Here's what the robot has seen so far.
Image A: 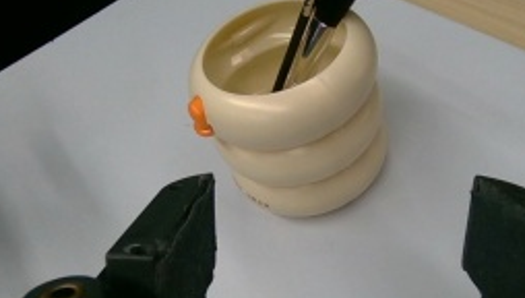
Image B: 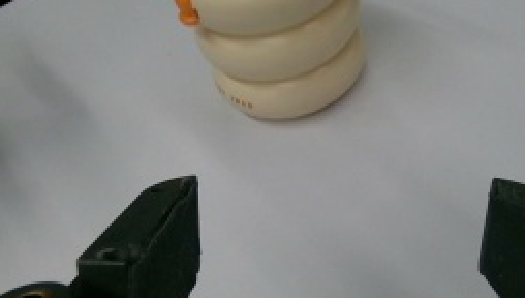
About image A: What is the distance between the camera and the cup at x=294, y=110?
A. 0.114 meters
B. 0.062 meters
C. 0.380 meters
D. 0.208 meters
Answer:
D. 0.208 meters
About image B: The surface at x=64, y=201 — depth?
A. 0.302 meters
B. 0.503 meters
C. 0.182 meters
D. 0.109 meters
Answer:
A. 0.302 meters
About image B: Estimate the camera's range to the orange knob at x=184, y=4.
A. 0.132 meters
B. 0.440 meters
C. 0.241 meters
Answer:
C. 0.241 meters
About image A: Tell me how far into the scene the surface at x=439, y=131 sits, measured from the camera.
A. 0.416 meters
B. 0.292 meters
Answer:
B. 0.292 meters
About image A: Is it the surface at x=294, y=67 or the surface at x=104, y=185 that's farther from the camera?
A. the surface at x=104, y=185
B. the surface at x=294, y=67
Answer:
A. the surface at x=104, y=185
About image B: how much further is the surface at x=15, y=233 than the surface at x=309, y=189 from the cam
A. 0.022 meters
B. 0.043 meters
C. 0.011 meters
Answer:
B. 0.043 meters
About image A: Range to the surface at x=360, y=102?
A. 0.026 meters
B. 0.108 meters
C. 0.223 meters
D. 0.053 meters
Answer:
C. 0.223 meters
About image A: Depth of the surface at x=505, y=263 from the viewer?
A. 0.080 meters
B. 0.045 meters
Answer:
A. 0.080 meters
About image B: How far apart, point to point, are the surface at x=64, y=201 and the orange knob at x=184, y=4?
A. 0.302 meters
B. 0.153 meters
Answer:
B. 0.153 meters
